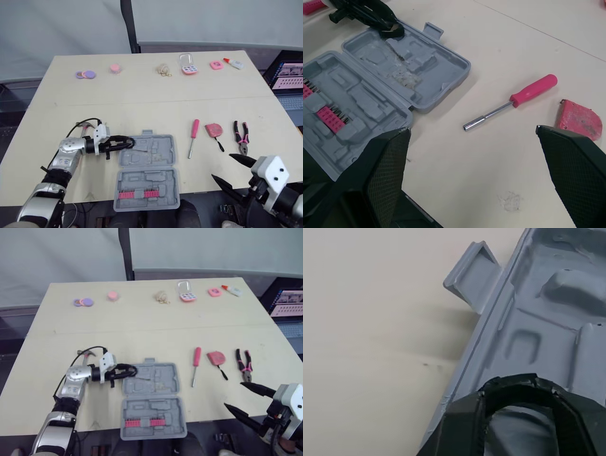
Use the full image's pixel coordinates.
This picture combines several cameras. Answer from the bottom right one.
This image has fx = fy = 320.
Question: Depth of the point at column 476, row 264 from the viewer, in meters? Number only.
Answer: 0.167

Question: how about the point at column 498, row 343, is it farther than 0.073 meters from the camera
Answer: Yes.

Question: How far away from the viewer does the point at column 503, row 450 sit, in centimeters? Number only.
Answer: 9.9

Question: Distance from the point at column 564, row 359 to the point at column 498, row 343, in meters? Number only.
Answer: 0.032

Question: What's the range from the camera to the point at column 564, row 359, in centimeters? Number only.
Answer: 14.3

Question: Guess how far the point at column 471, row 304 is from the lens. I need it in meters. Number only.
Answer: 0.157

